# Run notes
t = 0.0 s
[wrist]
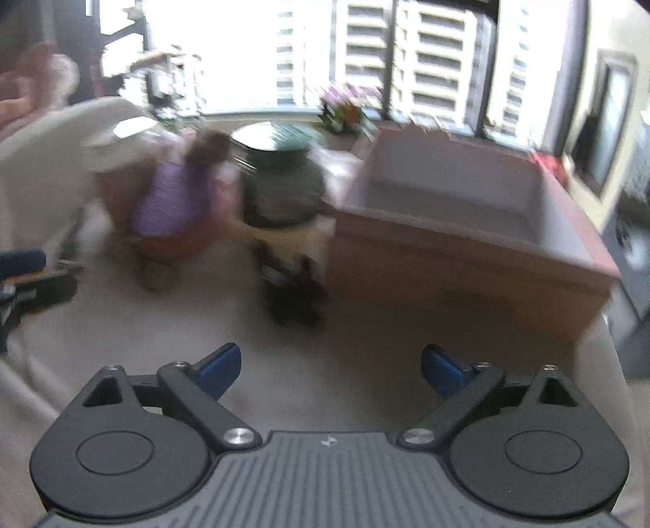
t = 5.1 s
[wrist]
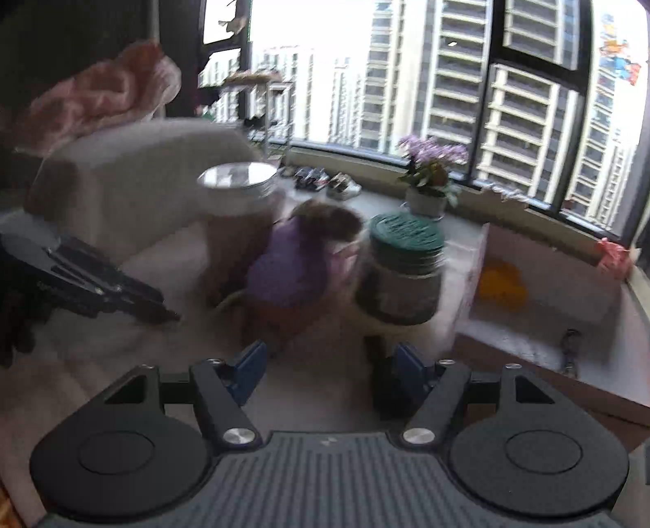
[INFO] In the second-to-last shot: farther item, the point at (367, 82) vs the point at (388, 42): The point at (367, 82)
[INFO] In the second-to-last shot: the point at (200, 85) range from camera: 2.16 m
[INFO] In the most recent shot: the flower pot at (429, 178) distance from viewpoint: 1.82 m
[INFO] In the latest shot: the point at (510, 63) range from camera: 1.52 m
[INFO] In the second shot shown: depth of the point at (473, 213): 2.07 m
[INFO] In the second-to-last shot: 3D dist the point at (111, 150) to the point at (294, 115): 2.18 m
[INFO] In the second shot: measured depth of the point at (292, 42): 2.20 m
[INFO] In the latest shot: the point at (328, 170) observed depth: 2.47 m
